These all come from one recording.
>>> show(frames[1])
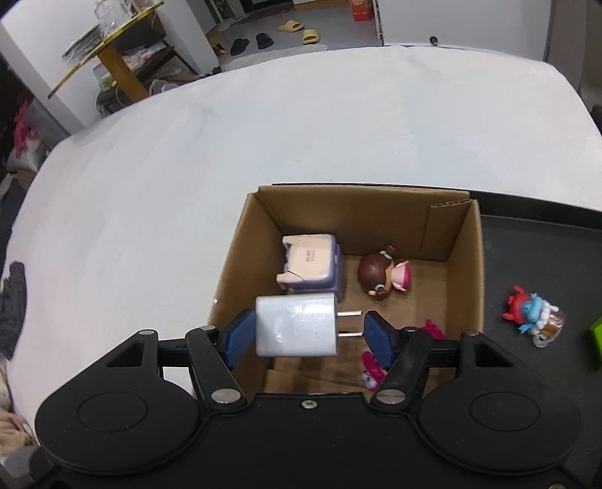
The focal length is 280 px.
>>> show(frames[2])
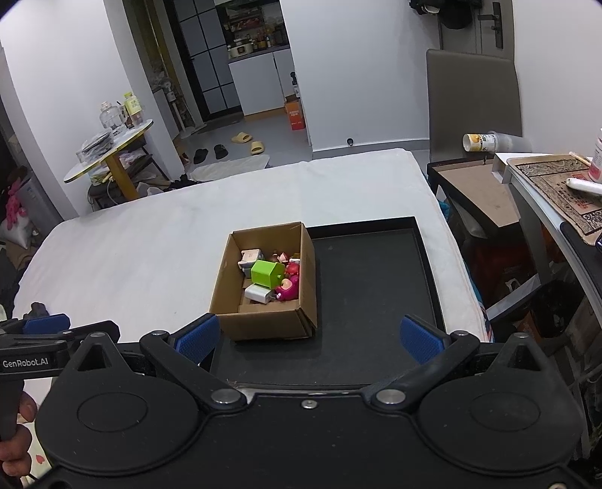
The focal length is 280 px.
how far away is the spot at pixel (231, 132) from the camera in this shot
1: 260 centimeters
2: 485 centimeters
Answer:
1: 260 centimeters
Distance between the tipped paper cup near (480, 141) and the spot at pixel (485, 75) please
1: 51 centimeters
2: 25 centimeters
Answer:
2: 25 centimeters
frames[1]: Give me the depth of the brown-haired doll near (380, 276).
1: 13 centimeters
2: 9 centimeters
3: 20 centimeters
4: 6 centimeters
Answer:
3: 20 centimeters
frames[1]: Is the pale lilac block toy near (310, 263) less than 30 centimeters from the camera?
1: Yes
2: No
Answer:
1: Yes
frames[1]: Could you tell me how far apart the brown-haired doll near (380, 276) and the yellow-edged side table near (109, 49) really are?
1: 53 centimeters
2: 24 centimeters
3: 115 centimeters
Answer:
3: 115 centimeters
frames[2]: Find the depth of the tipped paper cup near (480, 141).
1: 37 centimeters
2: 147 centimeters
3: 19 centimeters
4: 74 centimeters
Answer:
4: 74 centimeters
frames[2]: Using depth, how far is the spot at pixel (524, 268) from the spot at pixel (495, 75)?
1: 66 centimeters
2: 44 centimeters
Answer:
1: 66 centimeters
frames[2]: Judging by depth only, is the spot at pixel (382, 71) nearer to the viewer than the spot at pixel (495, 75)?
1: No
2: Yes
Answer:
1: No
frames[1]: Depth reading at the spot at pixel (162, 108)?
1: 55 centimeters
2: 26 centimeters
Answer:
1: 55 centimeters
